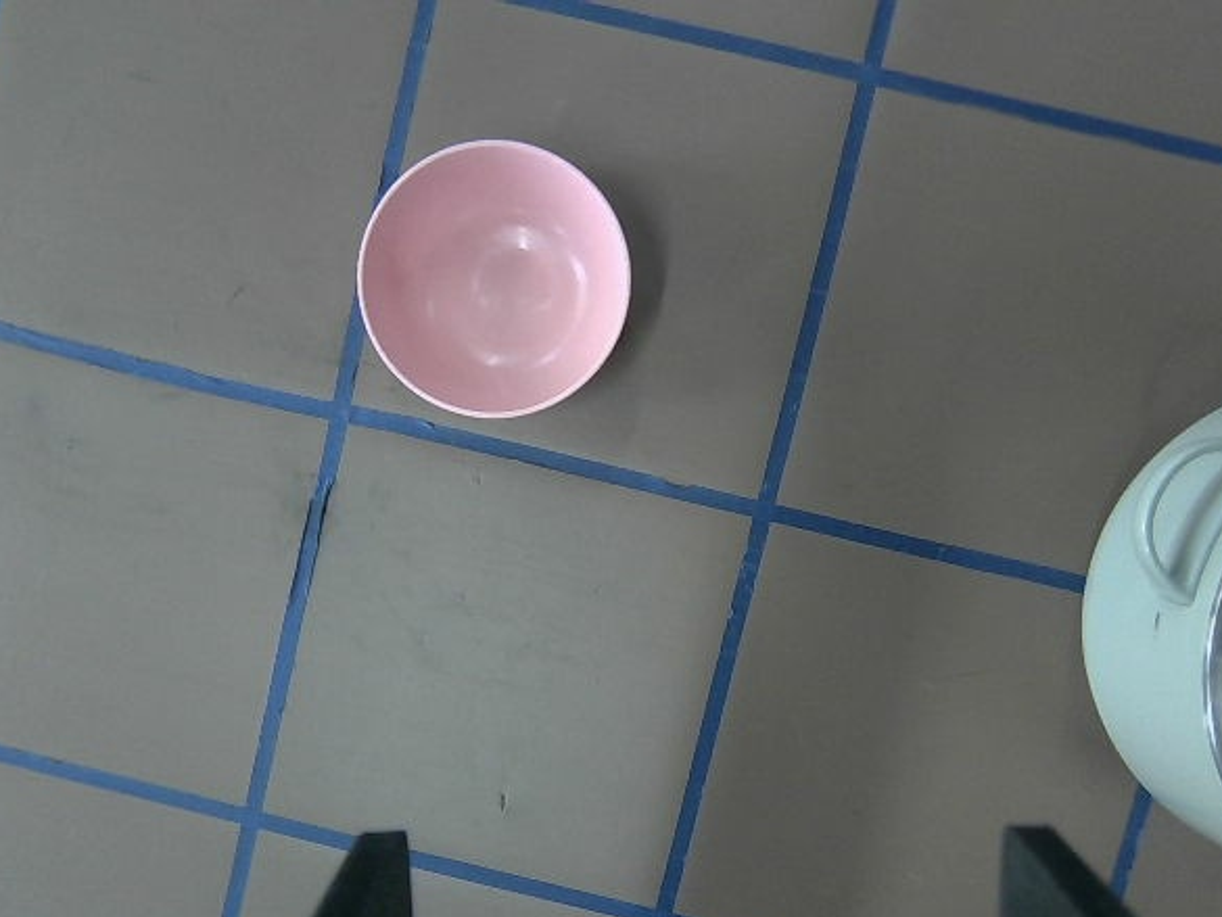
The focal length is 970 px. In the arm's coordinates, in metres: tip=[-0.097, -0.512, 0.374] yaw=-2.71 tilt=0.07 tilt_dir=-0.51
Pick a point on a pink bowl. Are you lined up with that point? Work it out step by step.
Pink bowl: at (496, 276)
Where the gripper would land: (676, 576)
Offset right in the image ≈ -0.095 m
Offset up in the image ≈ 0.164 m
Image right, in the arm's axes = (cos(yaw), sin(yaw)) = (cos(-2.71), sin(-2.71)) = (-0.908, -0.418)
Image up, in the arm's axes = (-sin(yaw), cos(yaw)) = (0.418, -0.908)
Move = offset right * image right + offset up * image up = -0.095 * (-0.908, -0.418) + 0.164 * (0.418, -0.908) = (0.155, -0.109) m
Goal = tip + move = (-0.097, -0.512) + (0.155, -0.109) = (0.058, -0.621) m
Length of the move = sqrt(0.155^2 + (-0.109)^2) = 0.189 m
Lined up (within 0.02 m)? 0.189 >= 0.02, so no
